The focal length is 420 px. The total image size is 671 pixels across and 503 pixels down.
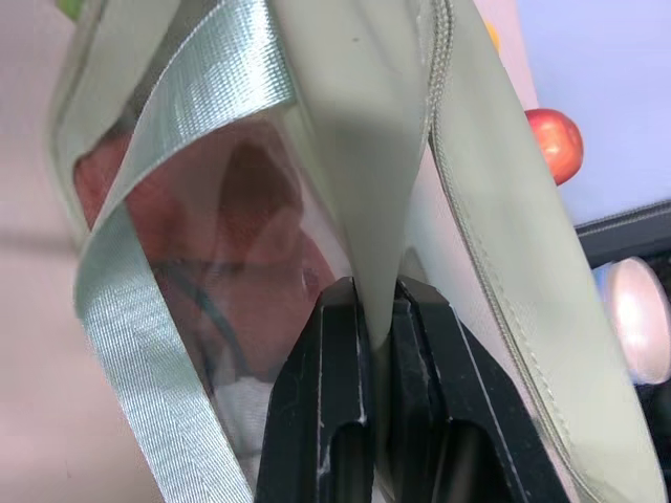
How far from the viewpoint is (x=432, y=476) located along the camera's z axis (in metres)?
0.062

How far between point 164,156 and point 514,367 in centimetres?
10.3

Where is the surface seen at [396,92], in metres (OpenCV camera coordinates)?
(0.012, -0.029, 0.077)

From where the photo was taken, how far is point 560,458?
105 mm

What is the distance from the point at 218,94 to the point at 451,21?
2.17 inches

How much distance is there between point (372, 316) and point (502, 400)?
23 mm

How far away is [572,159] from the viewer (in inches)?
16.08

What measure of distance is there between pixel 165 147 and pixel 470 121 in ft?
0.236

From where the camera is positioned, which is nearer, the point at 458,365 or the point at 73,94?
the point at 458,365

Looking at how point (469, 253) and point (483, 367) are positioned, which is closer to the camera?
point (483, 367)

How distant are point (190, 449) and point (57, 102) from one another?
0.518ft

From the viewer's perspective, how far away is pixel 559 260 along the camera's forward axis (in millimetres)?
107

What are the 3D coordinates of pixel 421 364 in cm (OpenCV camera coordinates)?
(1.4, 1.8, 6.5)

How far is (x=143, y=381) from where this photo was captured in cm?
10.5

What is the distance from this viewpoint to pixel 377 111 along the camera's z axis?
7.2 cm

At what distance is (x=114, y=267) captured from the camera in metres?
0.107

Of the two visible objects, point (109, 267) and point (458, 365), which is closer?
point (458, 365)

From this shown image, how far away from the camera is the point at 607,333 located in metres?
0.107

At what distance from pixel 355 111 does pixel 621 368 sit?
96mm

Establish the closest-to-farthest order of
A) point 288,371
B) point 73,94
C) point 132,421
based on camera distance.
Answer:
point 288,371 → point 132,421 → point 73,94

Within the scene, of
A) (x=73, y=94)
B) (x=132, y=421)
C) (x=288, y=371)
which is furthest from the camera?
(x=73, y=94)

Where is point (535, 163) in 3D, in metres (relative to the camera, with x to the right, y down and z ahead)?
(0.054, -0.023, 0.108)

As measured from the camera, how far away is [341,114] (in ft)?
0.227
